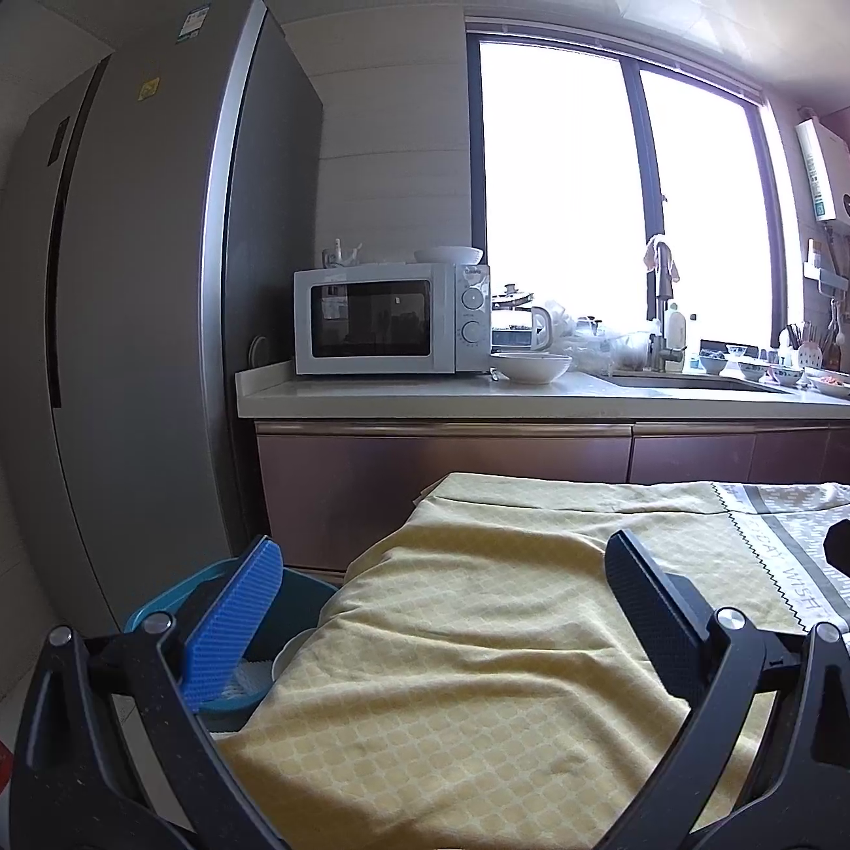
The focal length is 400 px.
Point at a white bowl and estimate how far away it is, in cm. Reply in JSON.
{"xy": [530, 367], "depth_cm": 82.0}
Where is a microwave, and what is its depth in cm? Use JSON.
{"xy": [386, 321], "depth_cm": 85.7}
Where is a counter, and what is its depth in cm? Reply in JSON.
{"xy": [504, 396], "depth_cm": 68.7}
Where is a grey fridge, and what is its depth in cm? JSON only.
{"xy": [131, 327], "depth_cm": 56.9}
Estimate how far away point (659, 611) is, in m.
0.07
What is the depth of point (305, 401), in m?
0.69
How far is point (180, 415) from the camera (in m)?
0.60
